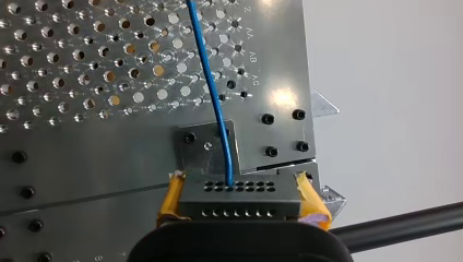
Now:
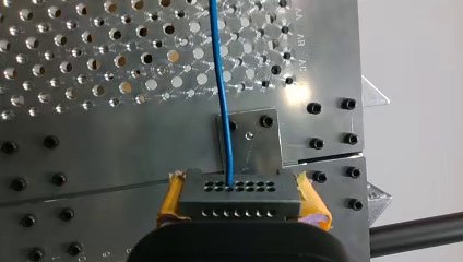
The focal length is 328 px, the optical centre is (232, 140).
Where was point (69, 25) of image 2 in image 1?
[35, 48]
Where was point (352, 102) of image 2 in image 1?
[301, 112]
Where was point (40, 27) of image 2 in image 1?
[8, 50]
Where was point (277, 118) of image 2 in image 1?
[234, 129]
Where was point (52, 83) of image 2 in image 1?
[20, 101]
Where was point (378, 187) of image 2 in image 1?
[335, 190]
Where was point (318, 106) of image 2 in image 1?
[271, 117]
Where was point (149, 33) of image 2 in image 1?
[110, 53]
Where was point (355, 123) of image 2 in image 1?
[306, 132]
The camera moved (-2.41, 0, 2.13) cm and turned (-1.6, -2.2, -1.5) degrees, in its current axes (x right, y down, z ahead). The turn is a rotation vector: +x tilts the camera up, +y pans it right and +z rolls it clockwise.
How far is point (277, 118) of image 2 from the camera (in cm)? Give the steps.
In image 1: (234, 129)
Lens distortion: small
Without the rotation = (234, 129) rotated by (1.6, 2.2, 1.5) degrees = (247, 120)
Disparity in x = 247 - 277 = -30 px
Pixels from centre = 247 - 232 = 15 px
Depth = (focal length × move right - pixels from centre × move ahead) / disparity = (328 × (-2.41) - 15 × 2.13) / (-30) = (-790.48 - 31.95) / (-30) = -822.43 / (-30) = 27.4 cm
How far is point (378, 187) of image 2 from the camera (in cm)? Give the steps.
In image 1: (335, 190)
Lens distortion: small
Without the rotation = (335, 190) rotated by (1.6, 2.2, 1.5) degrees = (347, 184)
Disparity in x = 347 - 378 = -31 px
Pixels from centre = 347 - 232 = 115 px
Depth = (focal length × move right - pixels from centre × move ahead) / disparity = (328 × (-2.41) - 115 × 2.13) / (-31) = (-790.48 - 244.95) / (-31) = -1035.43 / (-31) = 33.4 cm
